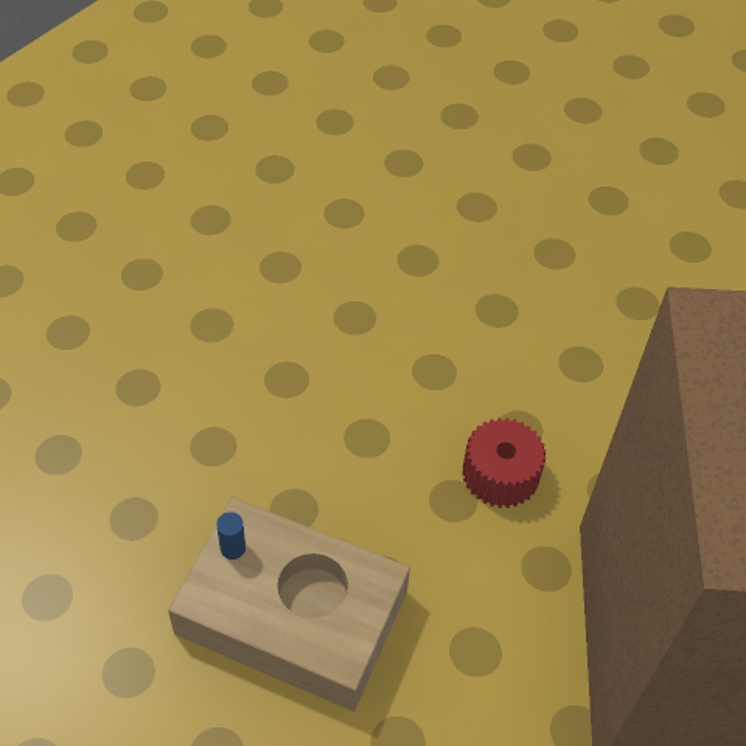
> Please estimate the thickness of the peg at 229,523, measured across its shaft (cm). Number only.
1
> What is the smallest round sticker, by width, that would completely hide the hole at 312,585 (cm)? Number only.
3
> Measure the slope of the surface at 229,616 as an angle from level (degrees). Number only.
0
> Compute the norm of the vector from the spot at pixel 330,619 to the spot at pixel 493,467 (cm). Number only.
10
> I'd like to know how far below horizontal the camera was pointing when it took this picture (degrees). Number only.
54
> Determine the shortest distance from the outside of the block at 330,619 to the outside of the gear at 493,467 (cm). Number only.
6
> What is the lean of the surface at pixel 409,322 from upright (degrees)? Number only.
90
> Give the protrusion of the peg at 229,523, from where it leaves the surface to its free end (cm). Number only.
2
